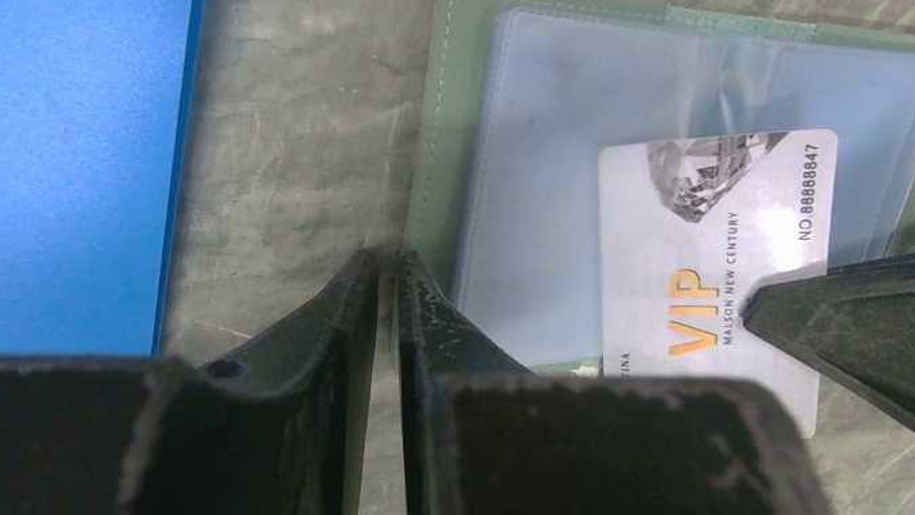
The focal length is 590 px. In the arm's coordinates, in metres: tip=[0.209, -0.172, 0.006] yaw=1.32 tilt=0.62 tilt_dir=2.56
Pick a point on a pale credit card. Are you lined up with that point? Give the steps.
Pale credit card: pixel (722, 230)
Spot straight below the gripper: (384, 255)
Gap right in the image ~ 0.085 m
Gap up in the image ~ 0.007 m
Image right, in the arm's axes = (cos(yaw), sin(yaw)) = (cos(1.32), sin(1.32)) = (0.248, 0.969)
Image up, in the arm's axes = (-sin(yaw), cos(yaw)) = (-0.969, 0.248)
Move = gap right * image right + gap up * image up = 0.085 * (0.248, 0.969) + 0.007 * (-0.969, 0.248) = (0.014, 0.084) m
New position = tip + move = (0.209, -0.172) + (0.014, 0.084) = (0.223, -0.088) m
Distance to move = sqrt(0.014**2 + 0.084**2) = 0.085 m
Lined up (within 0.02 m)? 0.085 >= 0.02, so no
